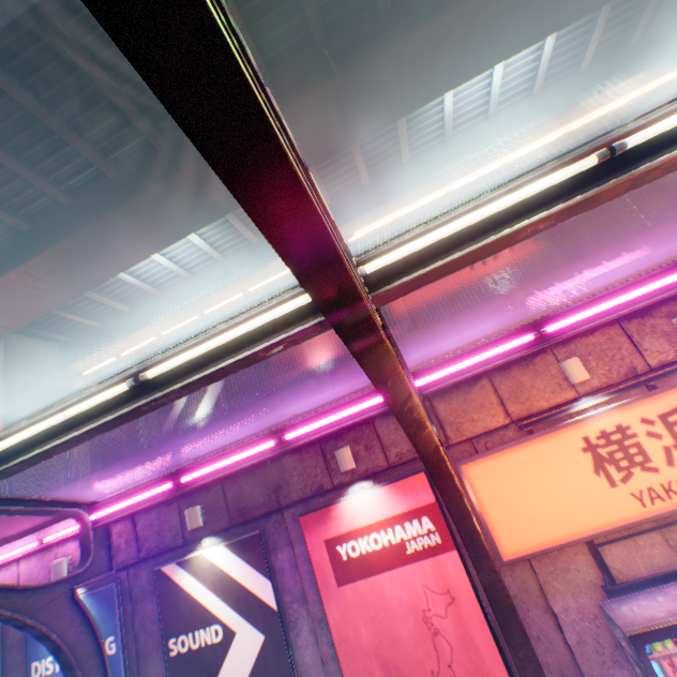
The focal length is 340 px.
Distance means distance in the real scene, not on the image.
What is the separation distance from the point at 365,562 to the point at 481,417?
3400 mm

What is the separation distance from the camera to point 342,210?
46.5 ft

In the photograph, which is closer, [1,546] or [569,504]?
[569,504]

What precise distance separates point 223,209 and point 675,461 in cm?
1231

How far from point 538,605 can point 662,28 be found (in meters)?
18.1

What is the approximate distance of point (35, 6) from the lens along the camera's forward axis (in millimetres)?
6908

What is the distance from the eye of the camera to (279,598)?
21.8 feet

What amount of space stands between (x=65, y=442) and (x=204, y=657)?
5.68 meters

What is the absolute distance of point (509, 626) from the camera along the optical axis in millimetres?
4408

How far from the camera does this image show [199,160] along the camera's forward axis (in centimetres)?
942

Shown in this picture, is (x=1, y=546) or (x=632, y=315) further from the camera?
(x=1, y=546)

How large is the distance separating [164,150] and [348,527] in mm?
11033

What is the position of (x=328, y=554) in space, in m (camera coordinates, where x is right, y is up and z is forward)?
(-0.20, -4.06, 6.45)

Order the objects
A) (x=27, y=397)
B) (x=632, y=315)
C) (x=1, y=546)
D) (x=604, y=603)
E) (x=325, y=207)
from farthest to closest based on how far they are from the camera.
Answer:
(x=27, y=397) → (x=1, y=546) → (x=632, y=315) → (x=604, y=603) → (x=325, y=207)

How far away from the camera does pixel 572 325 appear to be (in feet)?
18.1

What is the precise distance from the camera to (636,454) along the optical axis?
5413 millimetres

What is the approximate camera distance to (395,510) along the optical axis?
6.31 m

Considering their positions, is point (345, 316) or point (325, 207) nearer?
point (345, 316)

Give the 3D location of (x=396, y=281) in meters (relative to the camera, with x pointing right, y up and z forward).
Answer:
(0.56, 0.56, 3.33)

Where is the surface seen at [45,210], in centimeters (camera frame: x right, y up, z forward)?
(-929, 406, 1082)

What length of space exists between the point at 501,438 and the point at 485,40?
10237 millimetres

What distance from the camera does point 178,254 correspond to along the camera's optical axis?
14528 millimetres

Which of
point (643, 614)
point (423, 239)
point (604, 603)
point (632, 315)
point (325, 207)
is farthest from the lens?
point (632, 315)
